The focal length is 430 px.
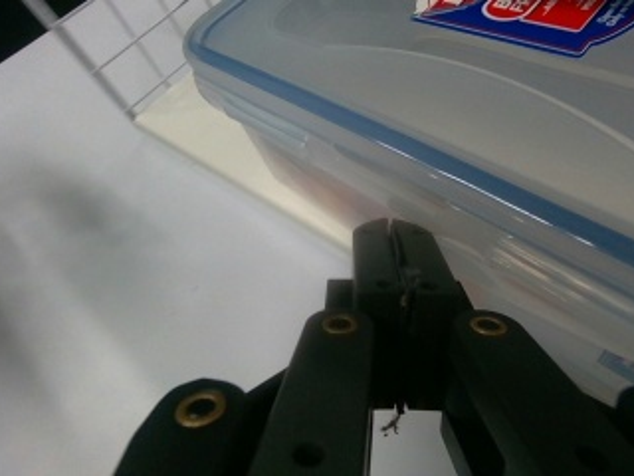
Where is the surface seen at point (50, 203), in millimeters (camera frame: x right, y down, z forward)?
(-153, -20, 257)

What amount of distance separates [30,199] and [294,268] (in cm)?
18.4

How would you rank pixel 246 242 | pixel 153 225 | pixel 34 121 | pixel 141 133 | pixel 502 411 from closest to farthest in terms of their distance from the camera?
pixel 502 411, pixel 246 242, pixel 153 225, pixel 141 133, pixel 34 121

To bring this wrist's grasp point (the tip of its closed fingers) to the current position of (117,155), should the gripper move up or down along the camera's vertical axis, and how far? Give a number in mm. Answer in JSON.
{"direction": "up", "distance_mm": 56}

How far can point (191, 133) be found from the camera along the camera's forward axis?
234 millimetres

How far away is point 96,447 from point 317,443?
14.9 centimetres

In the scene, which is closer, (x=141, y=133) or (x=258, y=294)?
(x=258, y=294)

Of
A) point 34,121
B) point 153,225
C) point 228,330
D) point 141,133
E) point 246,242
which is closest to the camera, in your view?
point 228,330

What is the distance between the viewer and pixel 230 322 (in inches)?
6.87

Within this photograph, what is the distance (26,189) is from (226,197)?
0.144m

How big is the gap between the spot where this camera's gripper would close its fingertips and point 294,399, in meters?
0.061

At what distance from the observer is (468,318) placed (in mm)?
73

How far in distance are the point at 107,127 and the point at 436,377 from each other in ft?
0.912

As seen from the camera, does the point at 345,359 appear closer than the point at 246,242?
Yes

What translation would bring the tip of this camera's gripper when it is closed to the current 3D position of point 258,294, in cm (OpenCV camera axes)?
(-4.0, 1.7, 6.7)

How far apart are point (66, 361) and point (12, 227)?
11.0 centimetres

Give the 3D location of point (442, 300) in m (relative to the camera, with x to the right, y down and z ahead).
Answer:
(0.023, 0.011, 0.076)

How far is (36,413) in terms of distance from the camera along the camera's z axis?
0.178m

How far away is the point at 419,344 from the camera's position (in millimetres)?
77

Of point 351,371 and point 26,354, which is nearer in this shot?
point 351,371

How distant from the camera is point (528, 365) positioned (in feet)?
0.200

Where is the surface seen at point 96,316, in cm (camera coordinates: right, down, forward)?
(-9.8, 3.5, 19.8)

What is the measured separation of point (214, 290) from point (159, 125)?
0.377 ft

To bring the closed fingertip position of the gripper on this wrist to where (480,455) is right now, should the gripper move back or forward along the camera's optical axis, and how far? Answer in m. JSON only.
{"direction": "back", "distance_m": 0.050}

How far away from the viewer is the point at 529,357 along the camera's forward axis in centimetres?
6.3

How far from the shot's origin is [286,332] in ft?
0.540

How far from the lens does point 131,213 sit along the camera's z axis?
231mm
